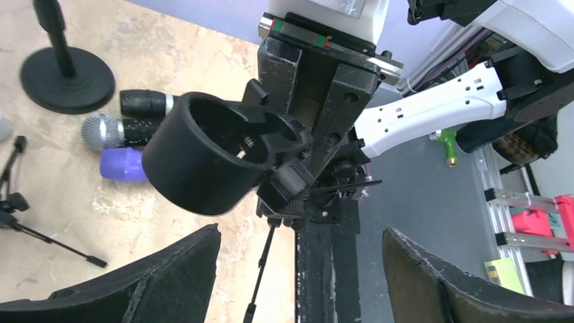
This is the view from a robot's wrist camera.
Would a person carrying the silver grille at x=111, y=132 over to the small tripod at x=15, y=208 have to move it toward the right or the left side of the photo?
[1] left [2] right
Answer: 1
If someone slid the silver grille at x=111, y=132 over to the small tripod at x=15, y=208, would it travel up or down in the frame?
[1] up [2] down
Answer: 2
